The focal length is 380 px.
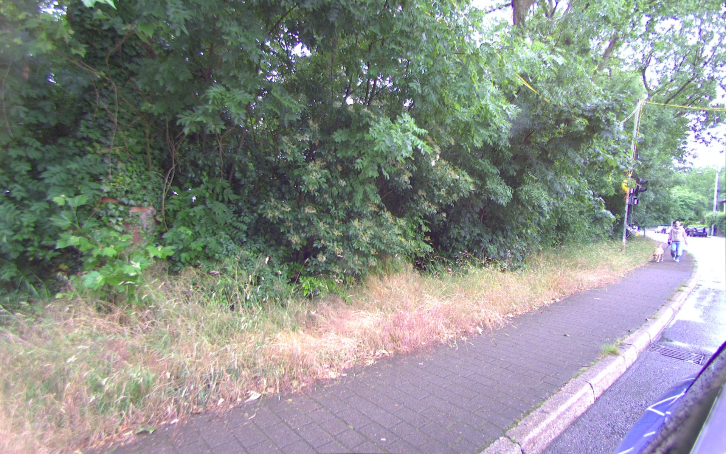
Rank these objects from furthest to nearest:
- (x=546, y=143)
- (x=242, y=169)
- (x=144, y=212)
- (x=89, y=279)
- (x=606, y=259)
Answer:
(x=606, y=259)
(x=546, y=143)
(x=242, y=169)
(x=144, y=212)
(x=89, y=279)

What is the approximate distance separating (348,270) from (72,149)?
3353mm

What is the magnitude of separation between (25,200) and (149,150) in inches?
45.2

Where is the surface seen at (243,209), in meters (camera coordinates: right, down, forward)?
(-1.45, -0.16, 4.75)

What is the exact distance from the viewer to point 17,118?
3.22m

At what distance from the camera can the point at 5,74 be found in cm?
282

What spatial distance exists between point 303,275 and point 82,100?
124 inches

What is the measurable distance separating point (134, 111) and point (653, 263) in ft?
53.0

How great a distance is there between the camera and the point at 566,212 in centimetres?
1177

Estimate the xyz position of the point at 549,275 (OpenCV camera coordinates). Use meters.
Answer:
(3.66, 0.98, 7.17)

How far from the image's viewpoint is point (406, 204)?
20.5 feet

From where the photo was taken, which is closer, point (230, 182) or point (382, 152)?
point (382, 152)

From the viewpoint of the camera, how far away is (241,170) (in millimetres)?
4564

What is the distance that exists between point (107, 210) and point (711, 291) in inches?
466

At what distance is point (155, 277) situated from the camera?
4.04 metres

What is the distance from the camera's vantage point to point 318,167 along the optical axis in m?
4.71

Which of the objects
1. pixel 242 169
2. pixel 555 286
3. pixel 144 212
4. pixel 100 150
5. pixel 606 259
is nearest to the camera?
pixel 100 150

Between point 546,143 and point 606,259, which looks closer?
point 546,143

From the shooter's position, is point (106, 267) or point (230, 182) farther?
point (230, 182)

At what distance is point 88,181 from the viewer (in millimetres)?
3731

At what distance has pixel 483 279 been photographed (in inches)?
243

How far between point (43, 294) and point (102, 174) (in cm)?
122

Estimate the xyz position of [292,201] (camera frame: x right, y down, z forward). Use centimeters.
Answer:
(-83, -26, 469)
